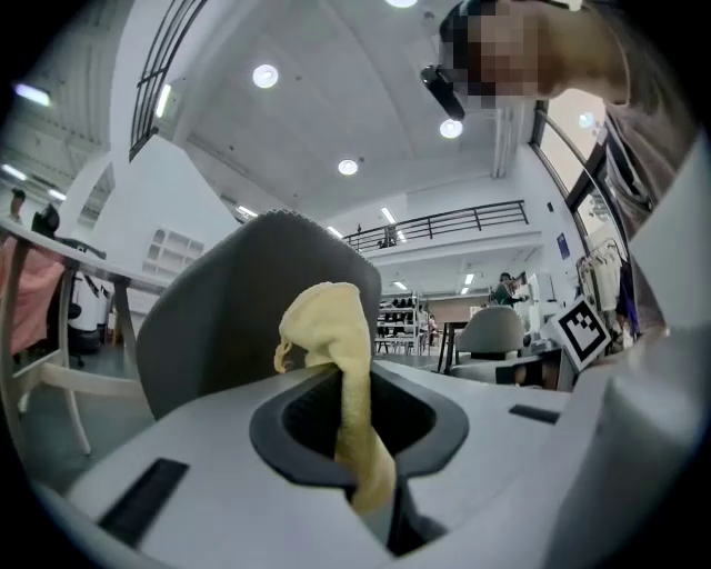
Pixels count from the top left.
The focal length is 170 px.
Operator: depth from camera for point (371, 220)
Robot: Approximately 788 centimetres.
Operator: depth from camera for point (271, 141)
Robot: Approximately 428 centimetres.
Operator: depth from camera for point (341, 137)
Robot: Approximately 431 centimetres.
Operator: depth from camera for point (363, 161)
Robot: Approximately 517 centimetres.
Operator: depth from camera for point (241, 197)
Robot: Approximately 668 centimetres.
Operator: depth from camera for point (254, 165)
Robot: Approximately 512 centimetres.
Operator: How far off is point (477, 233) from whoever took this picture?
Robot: About 357 centimetres.
